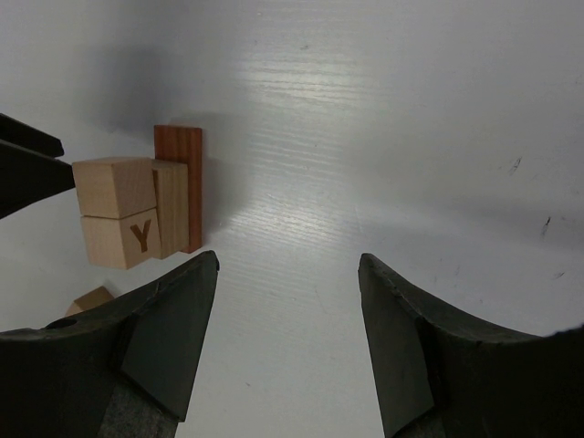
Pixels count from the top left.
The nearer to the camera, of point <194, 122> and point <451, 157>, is point <451, 157>.
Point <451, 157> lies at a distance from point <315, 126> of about 3.2 inches.
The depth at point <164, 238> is 9.0 inches.
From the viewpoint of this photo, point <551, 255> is 7.6 inches away.
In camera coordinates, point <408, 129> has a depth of 7.9 inches.
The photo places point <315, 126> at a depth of 8.6 inches.
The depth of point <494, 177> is 7.6 inches.
